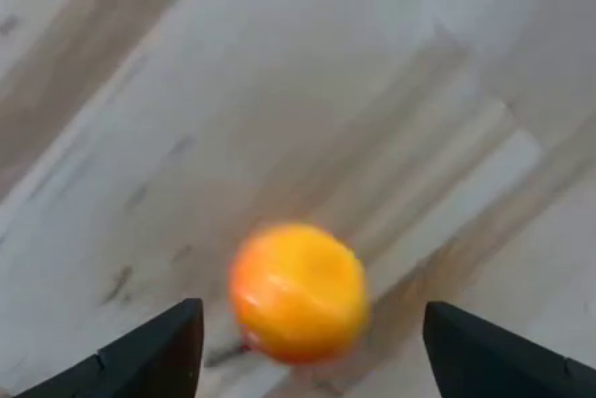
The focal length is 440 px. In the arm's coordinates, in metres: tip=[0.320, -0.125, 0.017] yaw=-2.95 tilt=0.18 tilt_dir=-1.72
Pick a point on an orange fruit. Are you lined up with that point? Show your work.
Orange fruit: at (298, 293)
Going straight down, the gripper lands at: (311, 322)
Offset right in the image ≈ -0.005 m
Offset up in the image ≈ 0.012 m
Image right, in the arm's axes = (cos(yaw), sin(yaw)) = (cos(-2.95), sin(-2.95)) = (-0.982, -0.190)
Image up, in the arm's axes = (-sin(yaw), cos(yaw)) = (0.190, -0.982)
Move = offset right * image right + offset up * image up = -0.005 * (-0.982, -0.190) + 0.012 * (0.190, -0.982) = (0.007, -0.011) m
New position = tip + move = (0.320, -0.125) + (0.007, -0.011) = (0.327, -0.136) m
Distance to move = sqrt(0.007^2 + (-0.011)^2) = 0.013 m
Lined up (within 0.02 m)? 0.013 < 0.02, so yes
